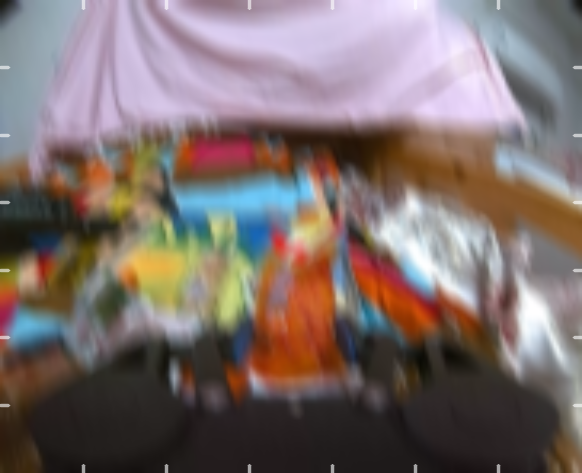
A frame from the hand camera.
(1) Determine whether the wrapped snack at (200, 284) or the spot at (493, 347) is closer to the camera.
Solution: The spot at (493, 347)
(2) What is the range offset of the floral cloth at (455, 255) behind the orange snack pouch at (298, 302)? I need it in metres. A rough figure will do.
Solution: 0.19 meters
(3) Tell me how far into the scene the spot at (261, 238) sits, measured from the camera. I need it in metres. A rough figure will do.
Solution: 0.45 meters
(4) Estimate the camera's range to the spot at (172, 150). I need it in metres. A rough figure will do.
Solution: 0.55 meters
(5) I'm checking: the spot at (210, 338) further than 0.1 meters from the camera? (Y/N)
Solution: N
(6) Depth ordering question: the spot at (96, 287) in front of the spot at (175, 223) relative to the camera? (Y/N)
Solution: Y
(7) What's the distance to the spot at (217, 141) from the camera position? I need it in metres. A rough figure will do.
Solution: 0.60 meters
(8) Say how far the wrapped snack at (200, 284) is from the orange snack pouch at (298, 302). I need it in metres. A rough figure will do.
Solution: 0.21 meters
